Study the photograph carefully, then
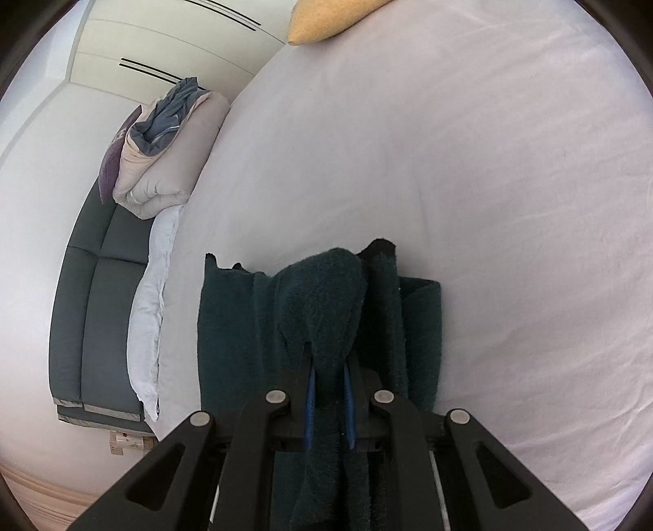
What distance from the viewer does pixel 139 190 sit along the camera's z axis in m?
0.943

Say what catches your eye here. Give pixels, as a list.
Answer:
- grey sofa [94, 311]
- garment [318, 302]

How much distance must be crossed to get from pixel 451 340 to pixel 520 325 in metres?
0.036

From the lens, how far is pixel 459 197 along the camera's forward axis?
0.386ft

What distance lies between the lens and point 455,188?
120 millimetres

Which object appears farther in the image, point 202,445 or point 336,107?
point 336,107

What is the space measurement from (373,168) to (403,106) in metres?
0.063

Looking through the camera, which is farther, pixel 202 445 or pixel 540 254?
pixel 540 254

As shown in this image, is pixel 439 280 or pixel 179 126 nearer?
pixel 439 280

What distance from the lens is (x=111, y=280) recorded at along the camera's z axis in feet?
3.488

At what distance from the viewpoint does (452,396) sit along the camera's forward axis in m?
0.103

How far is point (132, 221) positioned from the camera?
1.210 meters

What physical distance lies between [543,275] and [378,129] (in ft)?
0.521

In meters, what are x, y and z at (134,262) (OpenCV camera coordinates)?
(-1.153, -0.119, 1.188)

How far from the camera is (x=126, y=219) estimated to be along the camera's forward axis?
118.6 centimetres

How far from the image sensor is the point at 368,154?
17.2 centimetres

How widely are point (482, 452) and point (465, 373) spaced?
53 millimetres

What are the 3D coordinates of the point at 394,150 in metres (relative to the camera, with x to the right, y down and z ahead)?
(0.047, -0.093, 0.155)
